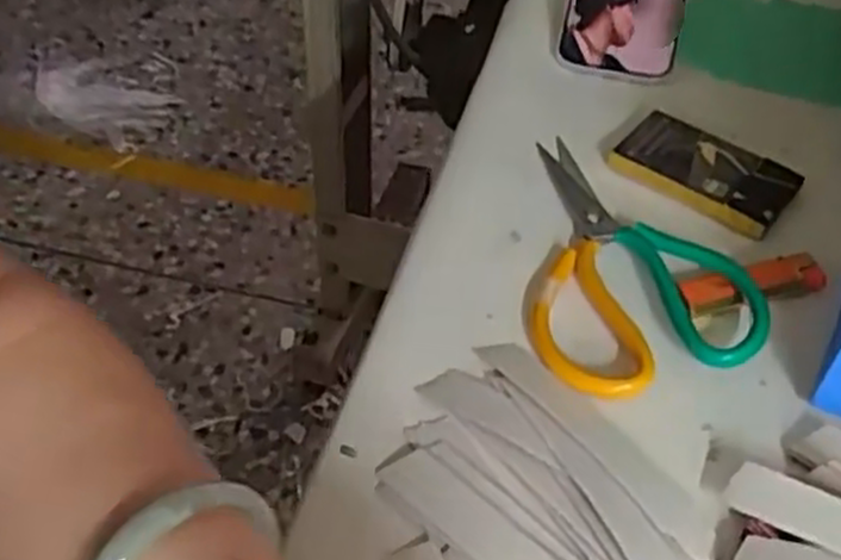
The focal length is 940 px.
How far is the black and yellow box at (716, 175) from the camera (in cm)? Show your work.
Opposite edges: (625, 133), (783, 212)
Actual span across the line of sight ~ 10.2 cm
Apparent span = sqrt((783 - 625)**2 + (212 - 133)**2) = 177 px
Distance = focal length * actual span / apparent span = 940 * 10.2 / 177 = 54.2 cm
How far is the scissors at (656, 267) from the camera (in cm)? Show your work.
Opposite edges: (537, 150), (770, 312)
Actual span across the line of sight ~ 15.1 cm
Apparent span = sqrt((770 - 537)**2 + (312 - 150)**2) = 284 px
Distance = focal length * actual span / apparent span = 940 * 15.1 / 284 = 50.0 cm
